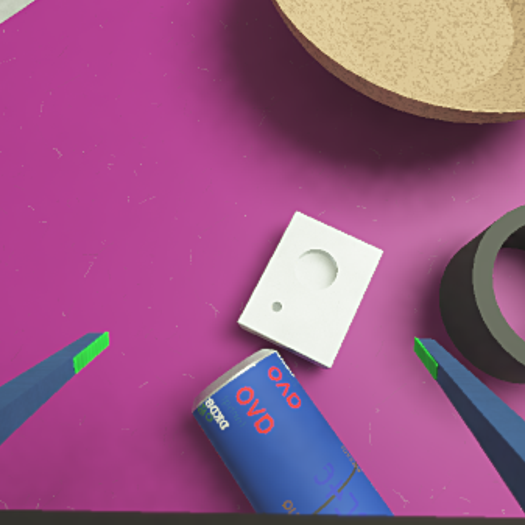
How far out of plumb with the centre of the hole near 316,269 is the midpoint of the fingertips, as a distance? approx. 5.7 cm
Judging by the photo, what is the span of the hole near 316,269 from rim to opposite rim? approx. 2.5 cm
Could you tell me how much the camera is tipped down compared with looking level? approx. 73 degrees
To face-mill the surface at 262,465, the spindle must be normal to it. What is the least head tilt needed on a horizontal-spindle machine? approx. 70 degrees
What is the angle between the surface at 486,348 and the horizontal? approx. 90 degrees
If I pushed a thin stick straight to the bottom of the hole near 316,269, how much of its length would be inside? approx. 0.8 cm
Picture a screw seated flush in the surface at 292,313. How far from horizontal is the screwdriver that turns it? approx. 90 degrees
